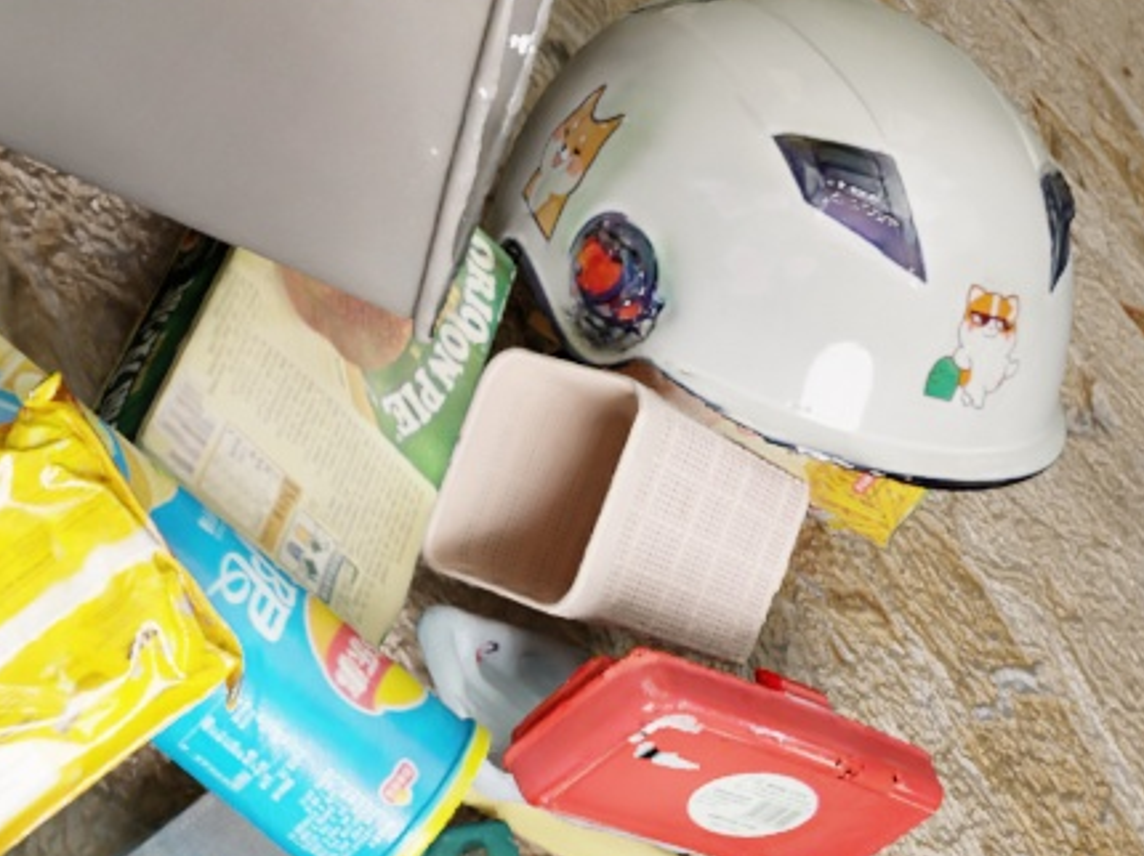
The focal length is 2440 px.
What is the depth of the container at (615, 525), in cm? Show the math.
Edges: (453, 450), (788, 572)
Real size ≈ 13.6 cm
Apparent size = √((788 − 453)² + (572 − 450)²) = 357 px
Distance = focal length × real size / apparent size = 2440 × 13.6 / 357 = 93.0 cm
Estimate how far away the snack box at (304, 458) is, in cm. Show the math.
Edges: (477, 228), (343, 618)
Real size ≈ 15.1 cm
Apparent size = √((477 − 343)² + (618 − 228)²) = 412 px
Distance = focal length × real size / apparent size = 2440 × 15.1 / 412 = 89.4 cm
